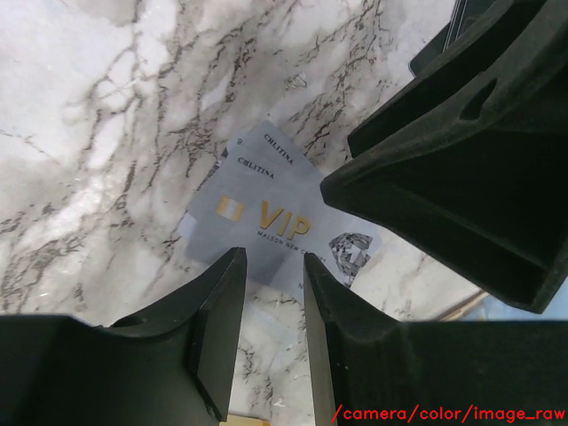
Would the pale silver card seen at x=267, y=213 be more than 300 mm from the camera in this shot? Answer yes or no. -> no
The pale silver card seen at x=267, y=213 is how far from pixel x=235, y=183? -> 21 mm
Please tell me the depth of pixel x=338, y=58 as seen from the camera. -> 164 mm
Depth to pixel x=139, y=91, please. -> 139 mm
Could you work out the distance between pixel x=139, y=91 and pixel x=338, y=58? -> 90 mm
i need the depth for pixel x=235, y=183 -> 156 mm
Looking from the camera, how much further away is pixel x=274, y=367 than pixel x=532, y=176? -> 98 mm
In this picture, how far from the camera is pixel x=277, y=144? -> 160 mm
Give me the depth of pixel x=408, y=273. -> 197 mm
